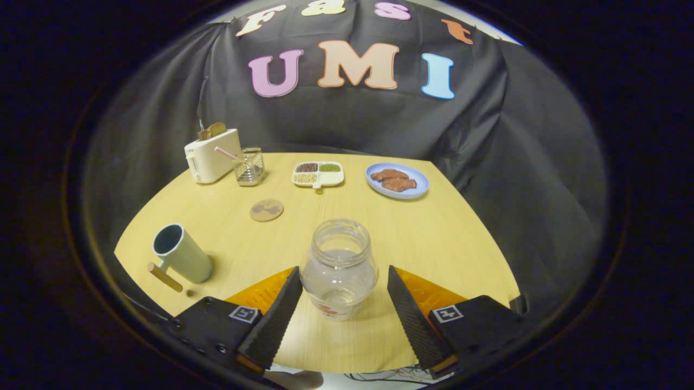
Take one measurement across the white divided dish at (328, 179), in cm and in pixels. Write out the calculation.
Physical span ≈ 15.2 cm
Edge pixels: (292, 175), (344, 175)
Apparent span = 344 - 292 = 52 px
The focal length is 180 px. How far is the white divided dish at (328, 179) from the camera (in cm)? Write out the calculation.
Depth = focal length · physical span / apparent span = 180 · 15.2 / 52 = 52.6 cm
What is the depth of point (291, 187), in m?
0.467
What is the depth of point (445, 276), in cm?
25.2
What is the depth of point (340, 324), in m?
0.184
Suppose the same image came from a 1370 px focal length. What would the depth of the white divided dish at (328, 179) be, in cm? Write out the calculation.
Depth = focal length · physical span / apparent span = 1370 · 15.2 / 52 = 400.5 cm
